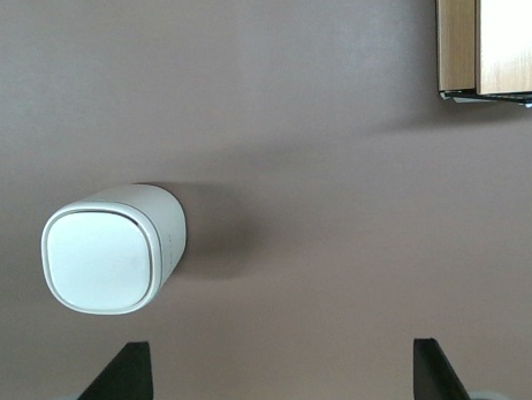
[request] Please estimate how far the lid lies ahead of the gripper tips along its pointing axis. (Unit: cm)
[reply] 32.3 cm.
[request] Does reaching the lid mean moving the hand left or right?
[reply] Left.
